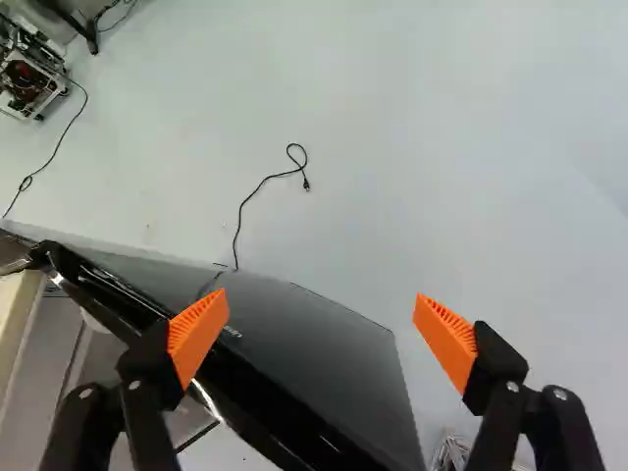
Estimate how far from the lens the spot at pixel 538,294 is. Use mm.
822 millimetres

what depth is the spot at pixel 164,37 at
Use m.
1.726 metres

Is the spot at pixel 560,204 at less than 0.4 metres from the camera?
no

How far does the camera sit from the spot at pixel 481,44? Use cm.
108.6 centimetres

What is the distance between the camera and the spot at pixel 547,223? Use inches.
34.1 inches

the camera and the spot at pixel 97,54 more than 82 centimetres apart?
yes

